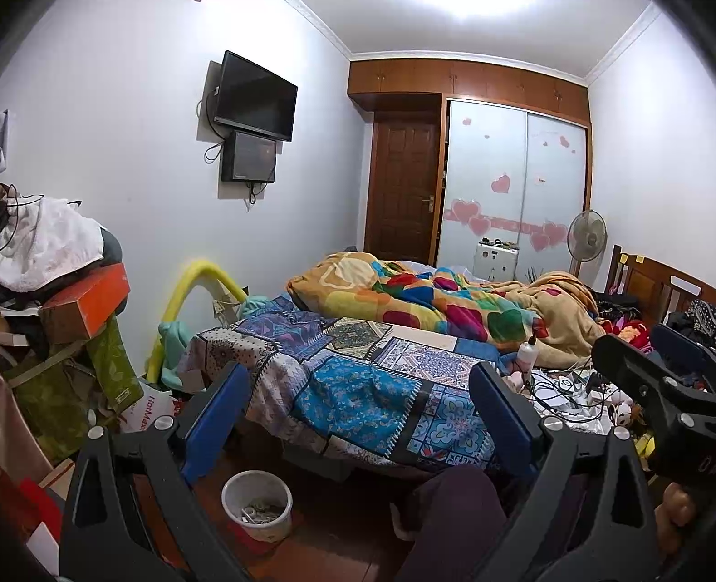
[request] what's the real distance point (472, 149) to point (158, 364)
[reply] 2.870 m
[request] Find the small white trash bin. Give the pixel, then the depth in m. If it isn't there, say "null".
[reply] (257, 505), 0.618 m
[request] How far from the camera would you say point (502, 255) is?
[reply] 2.033 m
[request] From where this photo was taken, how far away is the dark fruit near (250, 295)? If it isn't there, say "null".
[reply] null
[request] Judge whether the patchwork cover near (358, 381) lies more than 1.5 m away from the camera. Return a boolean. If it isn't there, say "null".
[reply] False
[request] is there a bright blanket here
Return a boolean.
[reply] True
